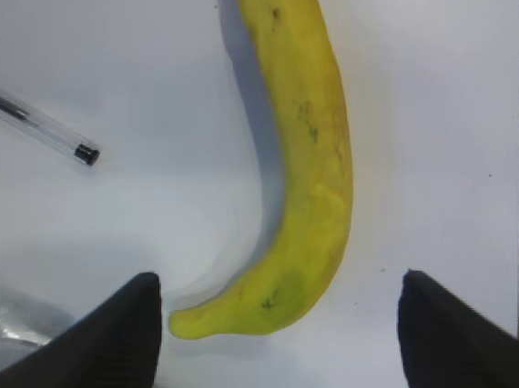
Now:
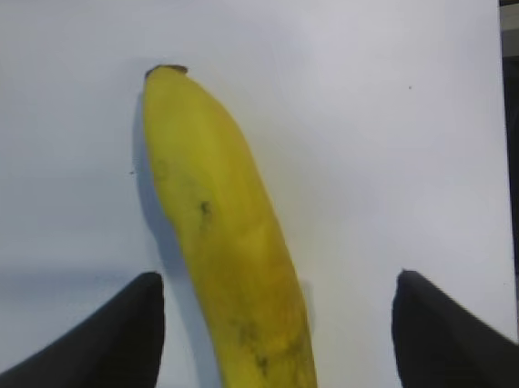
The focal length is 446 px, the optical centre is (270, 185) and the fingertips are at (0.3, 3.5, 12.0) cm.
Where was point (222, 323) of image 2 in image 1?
[285, 103]
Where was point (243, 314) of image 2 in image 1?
[301, 96]
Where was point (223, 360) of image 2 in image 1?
[284, 131]
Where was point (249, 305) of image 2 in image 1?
[306, 89]
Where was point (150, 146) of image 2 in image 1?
out of view
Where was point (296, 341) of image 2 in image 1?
[338, 119]
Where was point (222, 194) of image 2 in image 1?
[289, 3]
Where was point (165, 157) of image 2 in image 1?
out of view
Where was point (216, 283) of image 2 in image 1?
[282, 72]
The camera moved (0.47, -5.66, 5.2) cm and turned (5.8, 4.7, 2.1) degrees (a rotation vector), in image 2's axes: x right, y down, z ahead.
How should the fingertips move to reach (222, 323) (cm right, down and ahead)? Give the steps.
In image 1: (285, 103)
Lens distortion: small
With the camera's turn undone = (285, 103) rotated by (-5.8, -4.7, -2.1) degrees = (246, 149)
Shift in y = 149 − 323 = -174 px
Pixels from centre = 149 − 185 = -36 px
Depth = (focal length × move down − pixels from centre × move ahead) ÷ shift = (446 × (-5.66) − (-36) × 5.2) ÷ (-174) = (-2524.36 − (-187.2)) ÷ (-174) = -2337.16 ÷ (-174) = 13.4 cm
Right of the camera = (x − centre x) × depth ÷ focal length = (222 − 270) × 13.4 ÷ 446 = -1.4 cm
Down from the camera = (y − centre y) × depth ÷ focal length = (323 − 185) × 13.4 ÷ 446 = 4.1 cm
From the fingertips = (right, down, depth) − fingertips = (-1.4, 4.1, 13.4) − (0.3, 3.5, 12.0) = (-1.7, 0.6, 1.4) cm
Between the fingers? maybe
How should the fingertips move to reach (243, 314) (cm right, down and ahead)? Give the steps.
In image 1: (301, 96)
Lens distortion: small
With the camera's turn undone = (301, 96) rotated by (-5.8, -4.7, -2.1) degrees = (262, 142)
Shift in y = 142 − 314 = -172 px
Pixels from centre = 142 − 185 = -43 px
Depth = (focal length × move down − pixels from centre × move ahead) ÷ shift = (446 × (-5.66) − (-43) × 5.2) ÷ (-172) = (-2524.36 − (-223.6)) ÷ (-172) = -2300.76 ÷ (-172) = 13.4 cm
Right of the camera = (x − centre x) × depth ÷ focal length = (243 − 270) × 13.4 ÷ 446 = -0.8 cm
Down from the camera = (y − centre y) × depth ÷ focal length = (314 − 185) × 13.4 ÷ 446 = 3.9 cm
From the fingertips = (right, down, depth) − fingertips = (-0.8, 3.9, 13.4) − (0.3, 3.5, 12.0) = (-1.1, 0.4, 1.4) cm
Between the fingers? maybe
